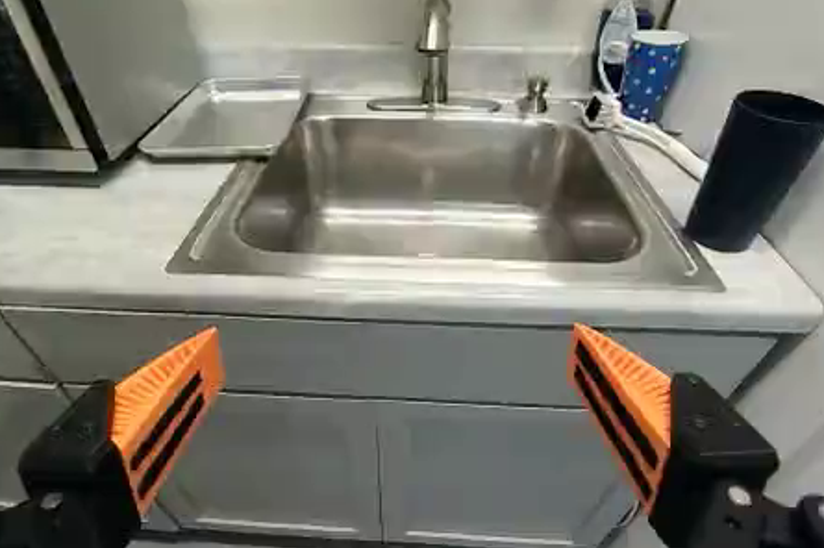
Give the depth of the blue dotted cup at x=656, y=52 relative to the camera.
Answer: roughly 71.3 cm
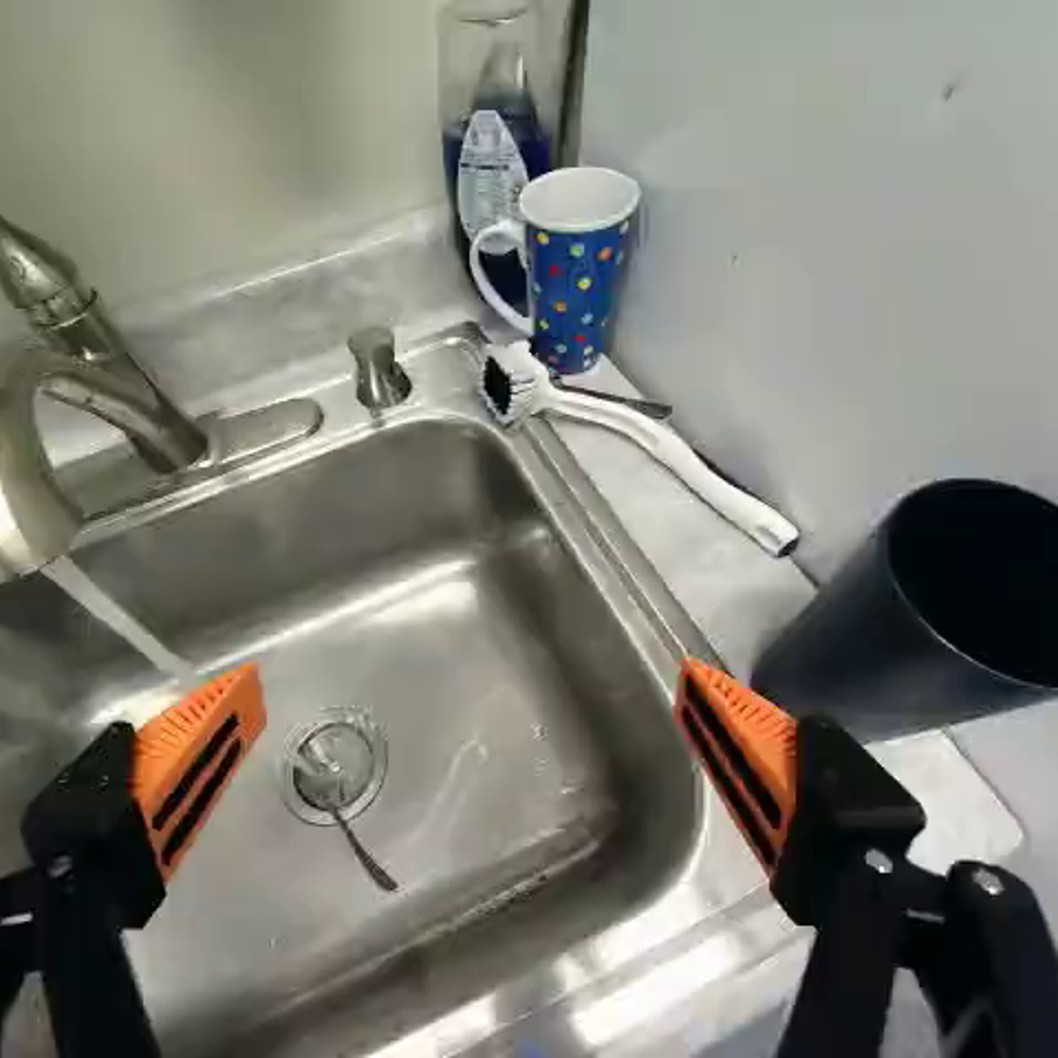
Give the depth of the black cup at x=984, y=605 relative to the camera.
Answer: roughly 23.6 cm
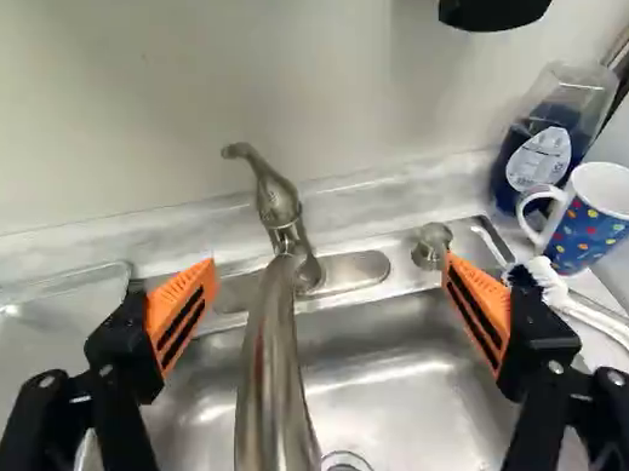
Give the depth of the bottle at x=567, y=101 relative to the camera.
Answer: roughly 31.1 cm
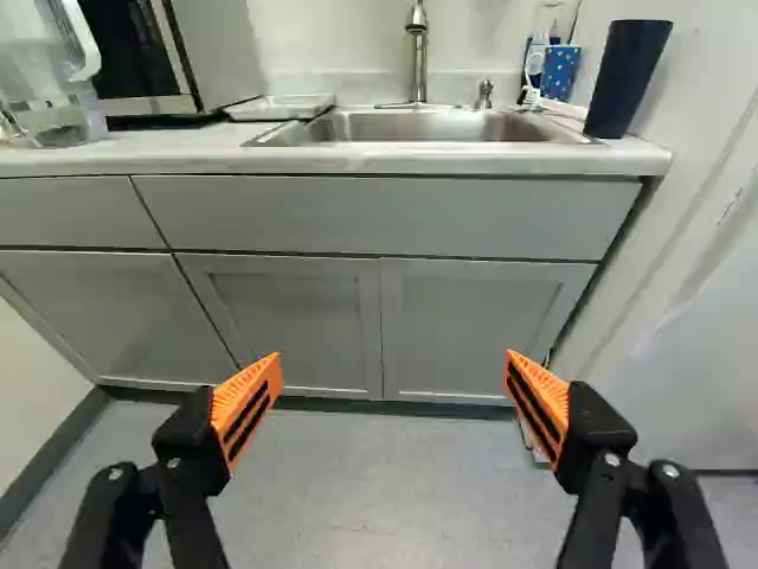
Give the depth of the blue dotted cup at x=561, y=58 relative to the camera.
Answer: roughly 69.8 cm
